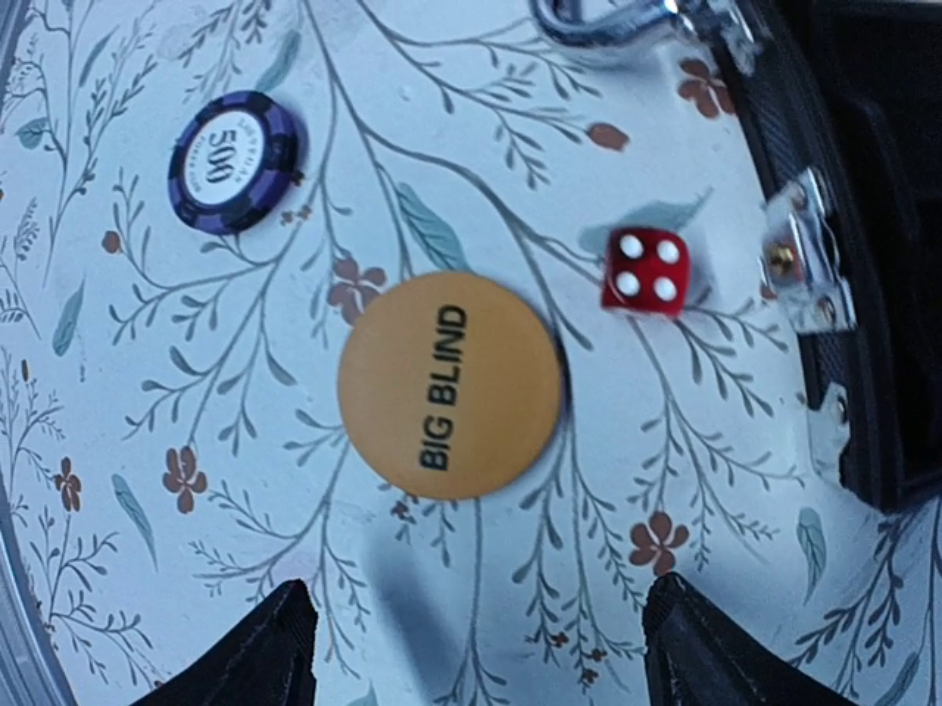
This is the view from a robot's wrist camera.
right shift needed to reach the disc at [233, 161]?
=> no
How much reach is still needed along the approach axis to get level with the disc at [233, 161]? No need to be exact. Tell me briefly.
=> 6 centimeters more.
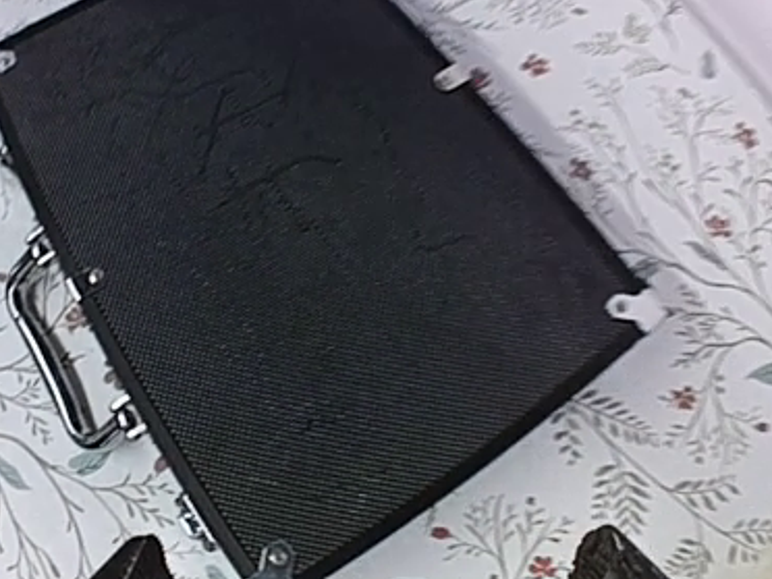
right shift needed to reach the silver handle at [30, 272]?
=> no
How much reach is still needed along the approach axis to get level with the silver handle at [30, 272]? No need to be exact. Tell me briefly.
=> 22 centimeters more.
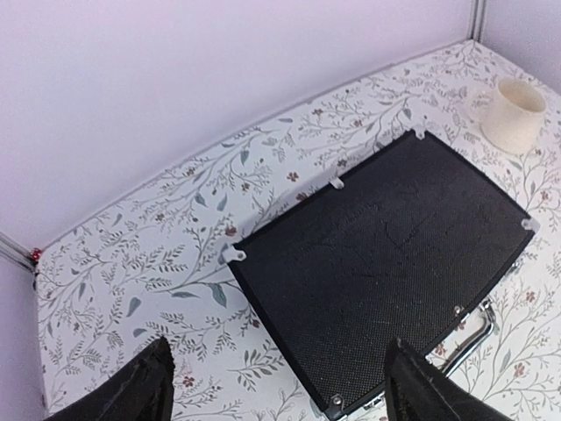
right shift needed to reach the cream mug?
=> yes
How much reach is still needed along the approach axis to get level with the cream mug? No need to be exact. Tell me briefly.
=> 29 centimeters more.
